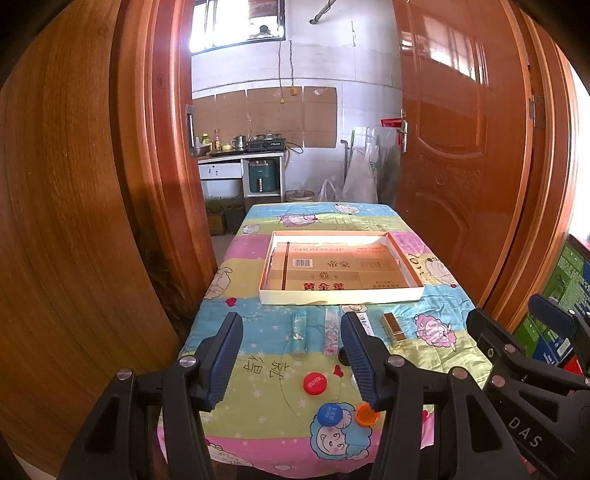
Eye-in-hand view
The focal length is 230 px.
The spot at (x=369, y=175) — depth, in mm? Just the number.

1502

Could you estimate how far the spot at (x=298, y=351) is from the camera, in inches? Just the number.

12.0

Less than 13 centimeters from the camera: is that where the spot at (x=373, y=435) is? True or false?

False

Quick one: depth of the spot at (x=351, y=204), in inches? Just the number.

32.9

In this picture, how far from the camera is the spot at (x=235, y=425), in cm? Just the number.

20.8

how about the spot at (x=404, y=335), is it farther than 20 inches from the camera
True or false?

False

